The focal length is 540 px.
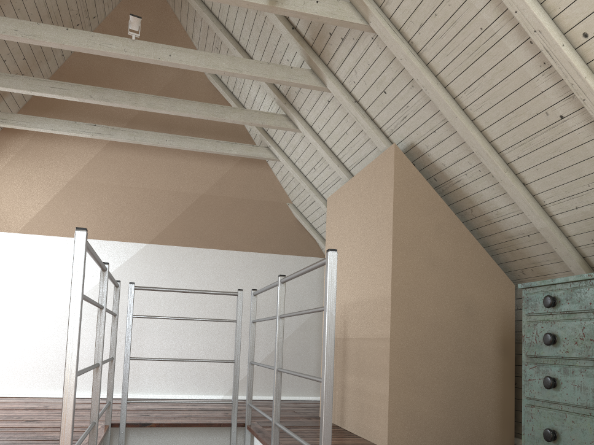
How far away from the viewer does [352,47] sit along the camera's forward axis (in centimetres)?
272

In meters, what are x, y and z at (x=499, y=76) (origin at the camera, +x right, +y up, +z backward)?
(0.77, 0.55, -2.16)

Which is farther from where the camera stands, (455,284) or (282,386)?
(282,386)

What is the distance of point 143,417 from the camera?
3.26 m

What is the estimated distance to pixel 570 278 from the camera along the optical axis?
71.9 inches

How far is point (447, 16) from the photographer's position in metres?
2.16

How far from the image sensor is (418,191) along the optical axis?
2.82 metres

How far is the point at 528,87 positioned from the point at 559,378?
1069 mm

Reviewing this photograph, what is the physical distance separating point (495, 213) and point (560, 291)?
89cm

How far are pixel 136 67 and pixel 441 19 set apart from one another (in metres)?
2.52

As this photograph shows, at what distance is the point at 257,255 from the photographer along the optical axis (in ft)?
15.8

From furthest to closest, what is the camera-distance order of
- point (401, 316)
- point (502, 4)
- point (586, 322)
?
point (401, 316), point (502, 4), point (586, 322)

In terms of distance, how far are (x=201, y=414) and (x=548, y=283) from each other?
8.01 ft

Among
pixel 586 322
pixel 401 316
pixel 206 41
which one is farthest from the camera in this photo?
pixel 206 41

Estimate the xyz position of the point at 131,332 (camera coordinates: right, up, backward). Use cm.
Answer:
(-98, -64, -313)

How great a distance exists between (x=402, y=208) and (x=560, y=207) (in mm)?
739

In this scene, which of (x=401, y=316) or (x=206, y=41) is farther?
(x=206, y=41)

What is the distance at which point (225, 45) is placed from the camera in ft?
12.1

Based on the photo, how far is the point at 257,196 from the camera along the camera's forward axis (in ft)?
15.1

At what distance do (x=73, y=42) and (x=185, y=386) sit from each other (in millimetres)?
2803

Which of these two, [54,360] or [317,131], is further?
[54,360]

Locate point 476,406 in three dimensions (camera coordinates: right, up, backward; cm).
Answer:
(92, -94, -266)

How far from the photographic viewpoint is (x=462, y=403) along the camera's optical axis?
265 cm
